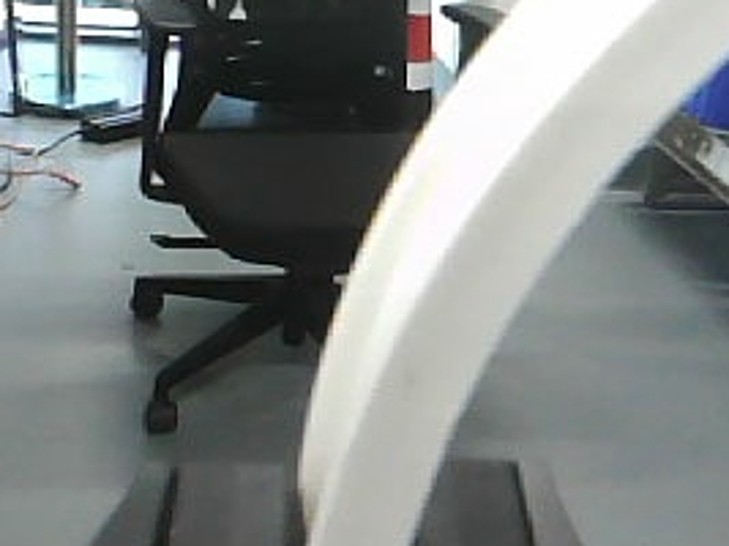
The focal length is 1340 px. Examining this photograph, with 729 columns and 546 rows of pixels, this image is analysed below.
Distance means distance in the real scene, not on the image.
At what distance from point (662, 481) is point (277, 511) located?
215.2 centimetres

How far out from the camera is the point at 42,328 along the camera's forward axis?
94.51 inches

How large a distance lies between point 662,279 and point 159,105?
4.050ft

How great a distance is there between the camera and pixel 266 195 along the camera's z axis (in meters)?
2.05

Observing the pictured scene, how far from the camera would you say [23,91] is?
345.9 cm

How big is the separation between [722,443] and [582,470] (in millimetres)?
281

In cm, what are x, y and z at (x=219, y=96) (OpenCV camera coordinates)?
(-26.5, -32.0, 241.7)

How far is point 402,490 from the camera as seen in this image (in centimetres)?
8.3

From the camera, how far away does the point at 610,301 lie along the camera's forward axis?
274.7 centimetres

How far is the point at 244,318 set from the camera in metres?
2.25

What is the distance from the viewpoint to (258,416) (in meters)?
2.21

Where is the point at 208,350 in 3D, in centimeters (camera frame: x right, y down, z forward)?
(-25.5, 12.5, 219.2)

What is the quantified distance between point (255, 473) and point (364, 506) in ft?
0.07

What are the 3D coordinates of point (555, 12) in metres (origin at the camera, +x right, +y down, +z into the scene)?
(0.012, -0.017, 0.087)

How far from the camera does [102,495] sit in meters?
1.98

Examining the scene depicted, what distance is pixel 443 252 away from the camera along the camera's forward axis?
80 mm
